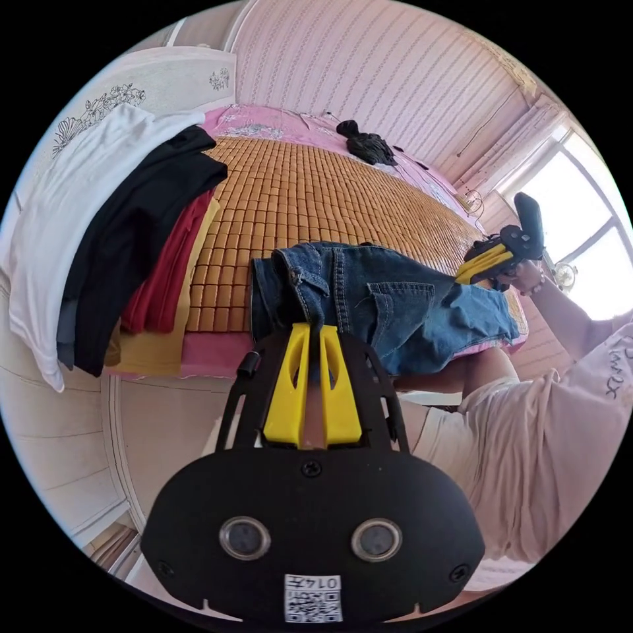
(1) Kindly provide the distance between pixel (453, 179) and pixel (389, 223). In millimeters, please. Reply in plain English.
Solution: Going straight from pixel (453, 179) to pixel (389, 223) covers 2349 mm.
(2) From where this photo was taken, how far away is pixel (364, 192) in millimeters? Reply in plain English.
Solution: Seen from the camera, pixel (364, 192) lies at a depth of 662 mm.
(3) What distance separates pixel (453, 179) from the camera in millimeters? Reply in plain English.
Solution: The camera is separated from pixel (453, 179) by 1606 mm.
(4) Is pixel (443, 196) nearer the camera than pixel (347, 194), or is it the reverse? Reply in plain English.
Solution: Between pixel (443, 196) and pixel (347, 194), the one more in the foreground is pixel (347, 194).
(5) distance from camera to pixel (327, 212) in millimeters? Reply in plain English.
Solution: Pixel (327, 212) lies at roughly 527 mm from the camera.
